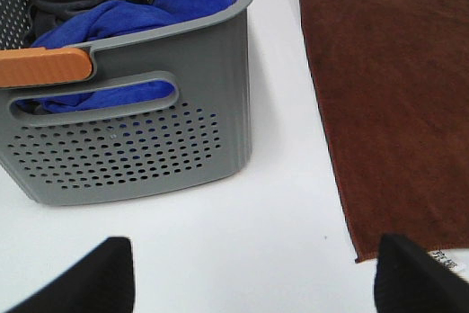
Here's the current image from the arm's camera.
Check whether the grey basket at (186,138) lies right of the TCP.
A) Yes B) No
B)

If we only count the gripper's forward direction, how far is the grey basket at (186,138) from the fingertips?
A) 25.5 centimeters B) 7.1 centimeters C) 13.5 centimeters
A)

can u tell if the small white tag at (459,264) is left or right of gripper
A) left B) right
B)

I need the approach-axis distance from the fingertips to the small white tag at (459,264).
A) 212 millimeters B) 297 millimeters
A)

